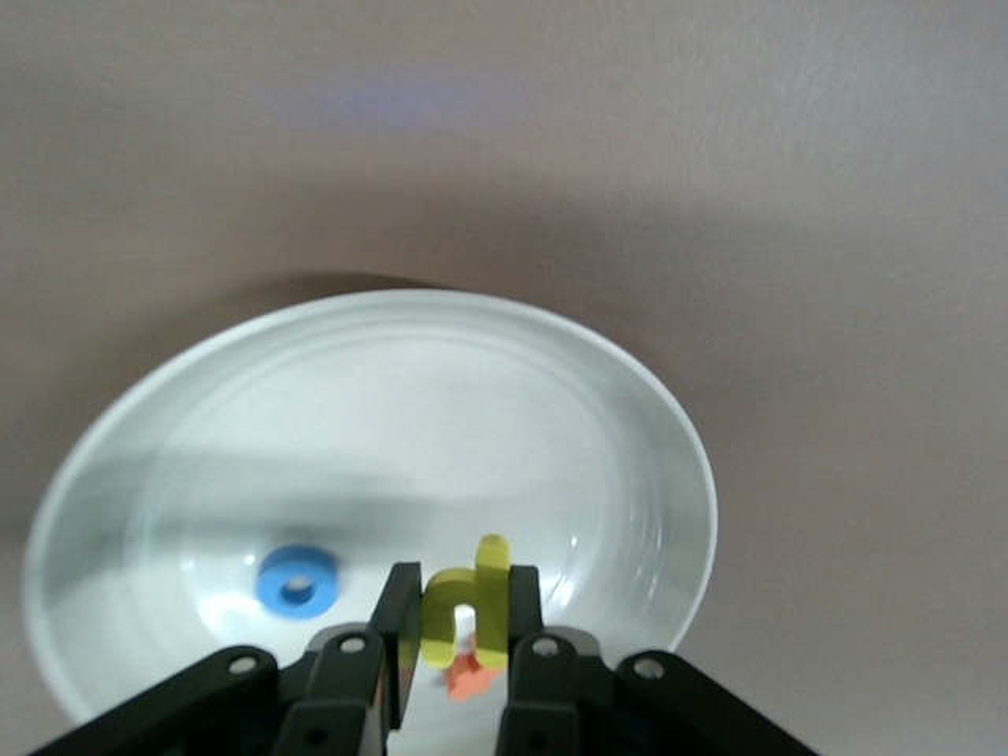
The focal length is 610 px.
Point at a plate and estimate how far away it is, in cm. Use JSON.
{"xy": [352, 433], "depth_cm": 17.9}
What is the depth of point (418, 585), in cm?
15.2
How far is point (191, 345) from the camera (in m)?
0.162
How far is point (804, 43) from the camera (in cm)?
16.4
